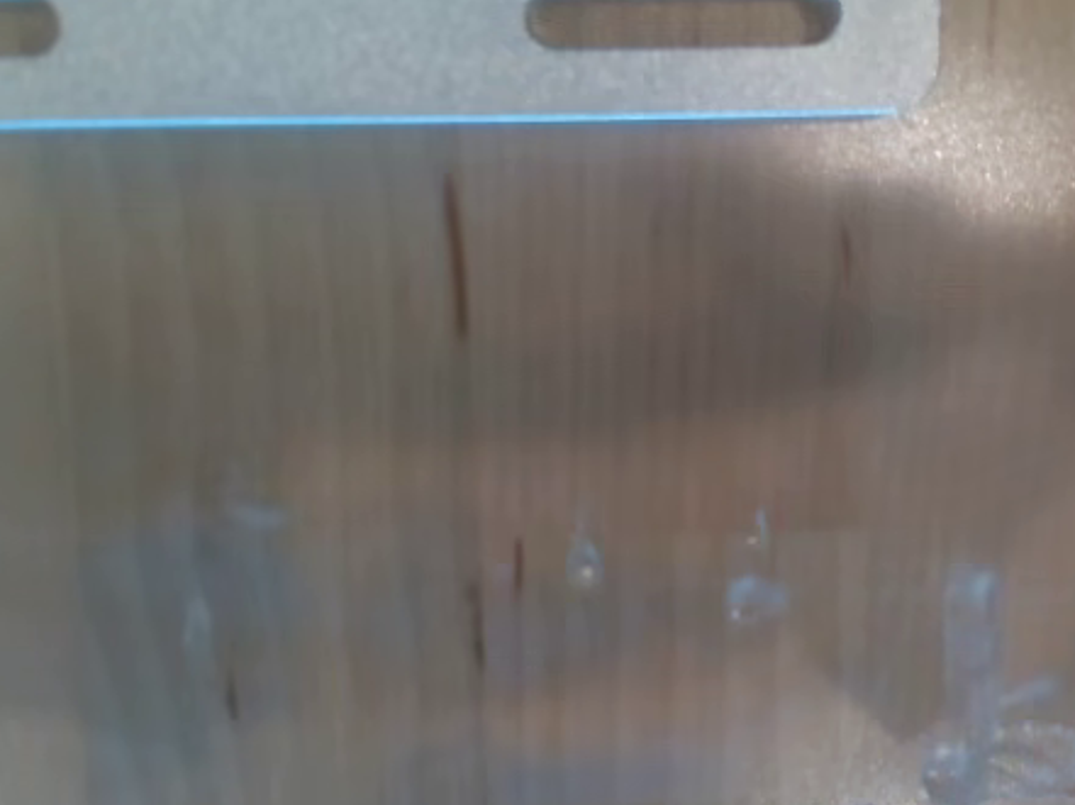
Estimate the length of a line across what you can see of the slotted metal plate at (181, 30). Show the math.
Actual size ≈ 8.3 cm
Opposite edges: (59, 34), (937, 34)
Apparent size = 937 − 59 = 878 px
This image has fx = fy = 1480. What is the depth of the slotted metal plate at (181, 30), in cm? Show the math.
Distance = focal length × actual size ÷ apparent size = 1480 × 8.3 ÷ 878 = 14.0 cm
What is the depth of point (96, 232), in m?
0.147
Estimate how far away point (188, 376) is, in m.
0.151
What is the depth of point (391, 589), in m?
0.158
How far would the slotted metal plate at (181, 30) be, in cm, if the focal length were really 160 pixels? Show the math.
Distance = focal length × actual size ÷ apparent size = 160 × 8.3 ÷ 878 = 1.5 cm
